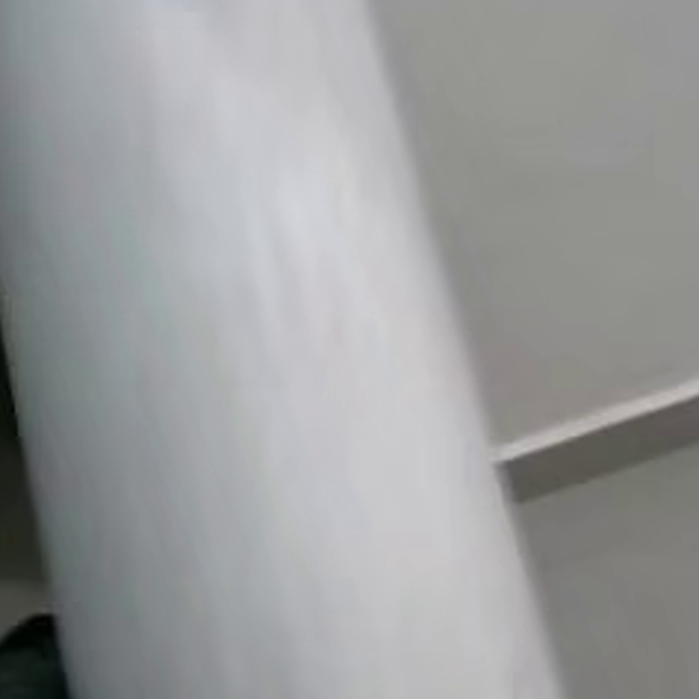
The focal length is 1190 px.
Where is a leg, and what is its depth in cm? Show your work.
Pixel: (296, 558)
Edges: (53, 581), (502, 492)
Apparent size = √((502 - 53)² + (581 - 492)²) = 458 px
True size ≈ 3.4 cm
Distance from the camera = focal length × true size / apparent size = 1190 × 3.4 / 458 = 8.8 cm
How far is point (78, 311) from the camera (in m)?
0.087
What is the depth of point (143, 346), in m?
0.084
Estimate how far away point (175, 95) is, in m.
0.086
